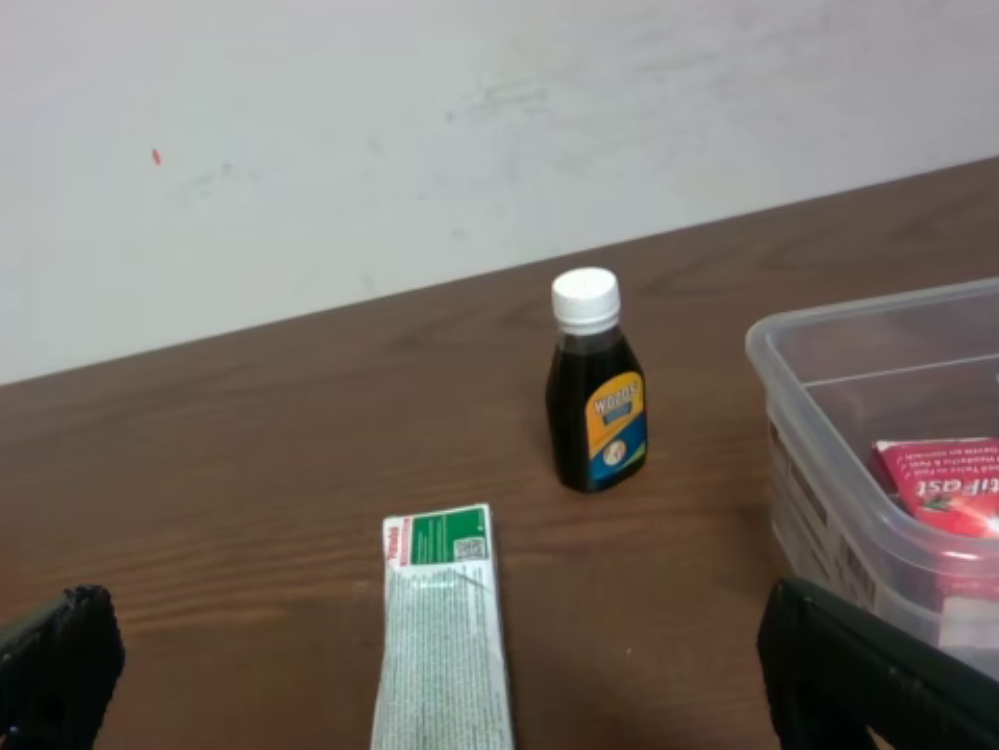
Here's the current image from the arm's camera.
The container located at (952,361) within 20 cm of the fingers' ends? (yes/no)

No.

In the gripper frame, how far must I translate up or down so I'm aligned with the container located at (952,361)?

Down: 4.2 cm.

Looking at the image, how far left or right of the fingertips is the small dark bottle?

Right: 8.1 cm.

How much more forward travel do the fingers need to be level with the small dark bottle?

21.3 cm.

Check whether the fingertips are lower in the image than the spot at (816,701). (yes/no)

No.

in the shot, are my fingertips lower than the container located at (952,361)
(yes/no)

Yes.

